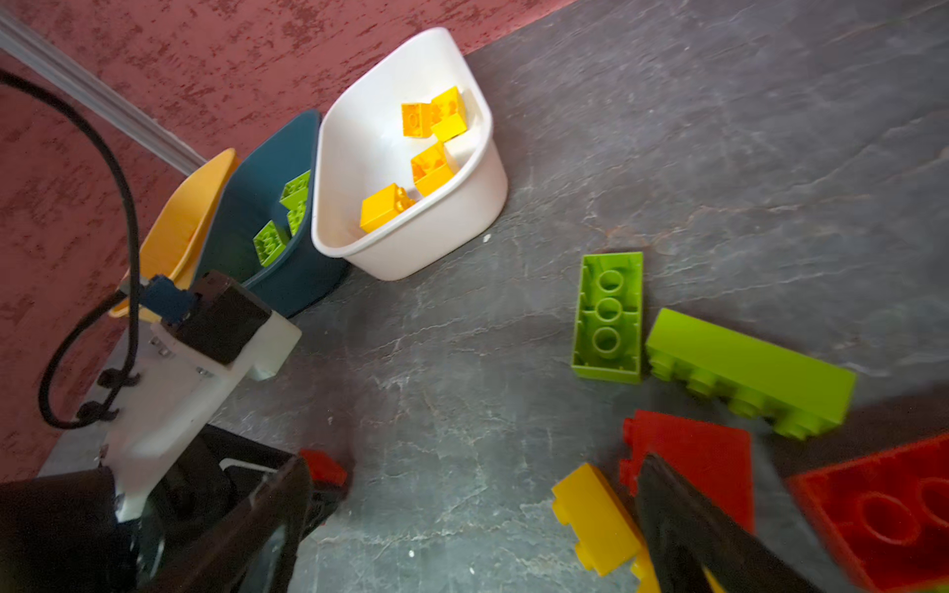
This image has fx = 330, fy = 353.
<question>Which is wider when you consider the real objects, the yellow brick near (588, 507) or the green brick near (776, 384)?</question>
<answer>The green brick.</answer>
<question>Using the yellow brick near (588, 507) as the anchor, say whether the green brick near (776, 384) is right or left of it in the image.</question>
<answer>Right.</answer>
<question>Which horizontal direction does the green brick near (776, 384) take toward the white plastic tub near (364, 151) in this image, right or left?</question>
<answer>Left.</answer>
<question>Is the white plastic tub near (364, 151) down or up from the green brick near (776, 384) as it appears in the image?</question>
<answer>Up.</answer>
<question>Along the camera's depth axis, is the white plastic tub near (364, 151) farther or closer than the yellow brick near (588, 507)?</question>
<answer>Farther.</answer>
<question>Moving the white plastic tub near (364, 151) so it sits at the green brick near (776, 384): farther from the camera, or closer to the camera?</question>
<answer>Closer.</answer>
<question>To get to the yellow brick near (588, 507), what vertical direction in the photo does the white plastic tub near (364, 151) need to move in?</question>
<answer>Down.</answer>
